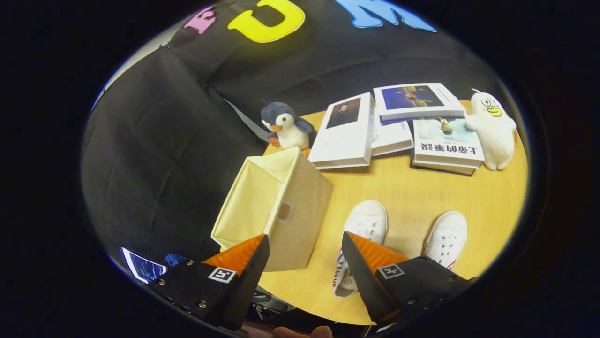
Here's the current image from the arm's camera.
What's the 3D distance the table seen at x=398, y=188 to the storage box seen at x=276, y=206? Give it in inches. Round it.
around 10 in
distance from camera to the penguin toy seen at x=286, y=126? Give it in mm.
around 422 mm
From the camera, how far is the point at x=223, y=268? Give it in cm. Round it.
around 7 cm
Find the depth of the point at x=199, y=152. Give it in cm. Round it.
around 77 cm
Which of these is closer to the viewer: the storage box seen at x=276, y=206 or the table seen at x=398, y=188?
the storage box
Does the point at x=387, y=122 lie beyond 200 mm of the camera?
yep
